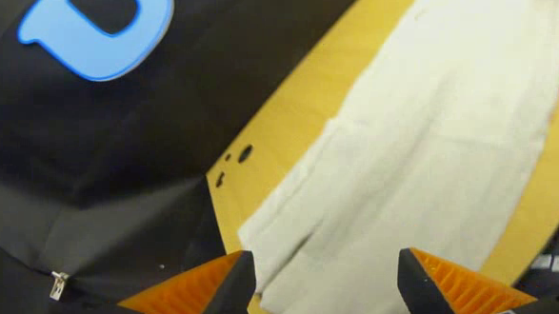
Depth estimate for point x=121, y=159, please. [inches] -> 23.6 inches
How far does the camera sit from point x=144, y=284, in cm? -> 65.0 centimetres
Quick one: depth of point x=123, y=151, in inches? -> 23.5 inches
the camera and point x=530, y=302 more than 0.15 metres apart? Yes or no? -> no
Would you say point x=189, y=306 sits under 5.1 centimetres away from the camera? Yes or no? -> no
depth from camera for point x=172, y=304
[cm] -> 9.5 centimetres
